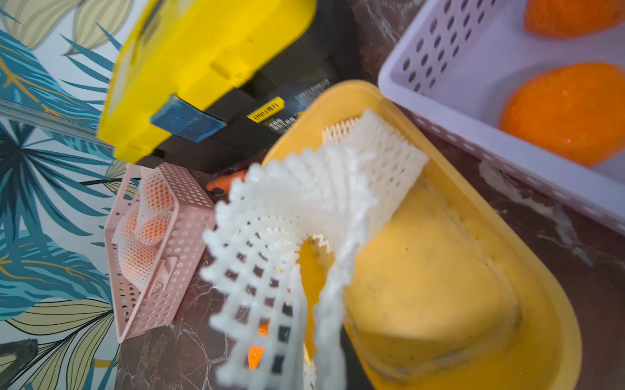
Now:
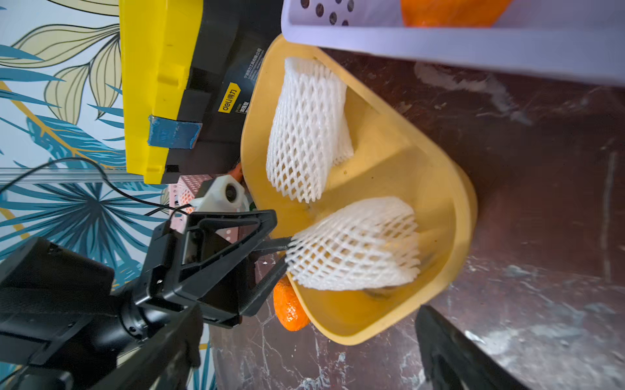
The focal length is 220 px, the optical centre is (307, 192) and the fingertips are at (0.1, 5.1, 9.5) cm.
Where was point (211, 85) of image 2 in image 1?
[258, 91]
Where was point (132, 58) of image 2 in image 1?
[192, 31]
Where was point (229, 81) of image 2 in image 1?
[277, 95]
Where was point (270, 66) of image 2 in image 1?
[329, 100]
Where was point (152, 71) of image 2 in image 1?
[207, 55]
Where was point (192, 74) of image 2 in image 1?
[253, 77]
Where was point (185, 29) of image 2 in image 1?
[279, 33]
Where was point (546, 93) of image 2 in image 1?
[612, 243]
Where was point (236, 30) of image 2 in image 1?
[322, 58]
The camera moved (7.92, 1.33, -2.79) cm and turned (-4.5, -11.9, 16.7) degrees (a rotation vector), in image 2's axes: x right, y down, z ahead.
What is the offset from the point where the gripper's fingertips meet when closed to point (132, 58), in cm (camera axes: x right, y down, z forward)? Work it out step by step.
Same point in image 1: (192, 31)
Lens distortion: small
Without the rotation = (192, 31) rotated by (4.5, 11.9, -16.7) degrees = (200, 54)
Disparity in x = 200 - 132 = 68 px
Pixels from centre = 200 - 307 = -107 px
Depth = (focal length × move right - pixels from centre × move ahead) / disparity = (220 × 7.92 - (-107) × (-2.79)) / 68 = (1742.4 - 298.53) / 68 = 1443.87 / 68 = 21.2 cm
Right of the camera ≈ -16.9 cm
Down from the camera ≈ -12.1 cm
Offset = (right, down, depth) - fingertips = (-16.9, -12.1, 21.2) - (0.1, 5.1, 9.5) = (-17.0, -17.2, 11.7) cm
Between the fingers? no
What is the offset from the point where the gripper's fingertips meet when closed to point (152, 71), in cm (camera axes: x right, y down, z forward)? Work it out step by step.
Same point in image 1: (207, 55)
Lens distortion: small
Without the rotation = (207, 55) rotated by (4.5, 11.9, -16.7) degrees = (219, 71)
Disparity in x = 219 - 152 = 67 px
Pixels from centre = 219 - 307 = -88 px
Depth = (focal length × move right - pixels from centre × move ahead) / disparity = (220 × 7.92 - (-88) × (-2.79)) / 67 = (1742.4 - 245.52) / 67 = 1496.88 / 67 = 22.3 cm
Right of the camera ≈ -15.7 cm
Down from the camera ≈ -11.5 cm
Offset = (right, down, depth) - fingertips = (-15.7, -11.5, 22.3) - (0.1, 5.1, 9.5) = (-15.8, -16.6, 12.8) cm
Between the fingers? no
